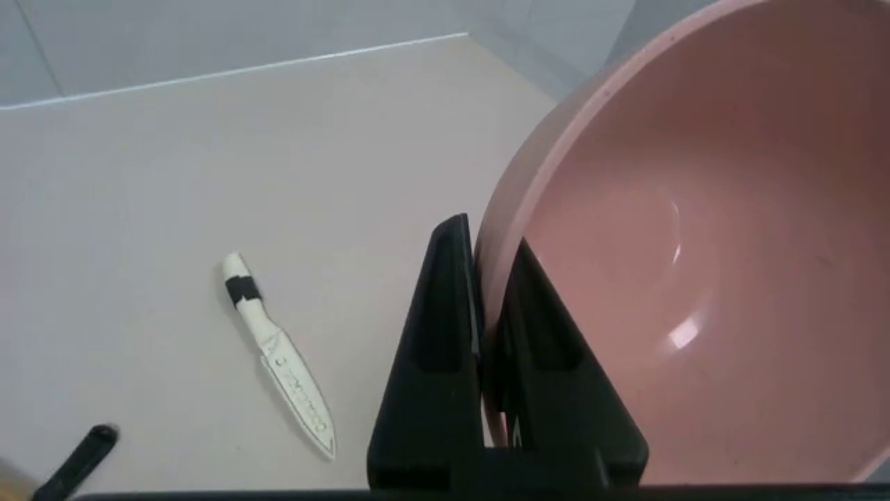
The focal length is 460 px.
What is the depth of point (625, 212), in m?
0.152
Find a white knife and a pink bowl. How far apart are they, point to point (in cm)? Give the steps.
White knife: pixel (278, 354), depth: about 37.0 cm
Pink bowl: pixel (696, 265), depth: about 16.1 cm
Gap across the image: about 23.6 cm
Depth gap = 37.0 - 16.1 = 20.9 cm
Straight-line distance = sqrt(gap across the image^2 + depth gap^2) = sqrt(23.6^2 + 20.9^2) = 31.5 cm
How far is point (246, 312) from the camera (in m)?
0.385
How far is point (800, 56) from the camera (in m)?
0.117
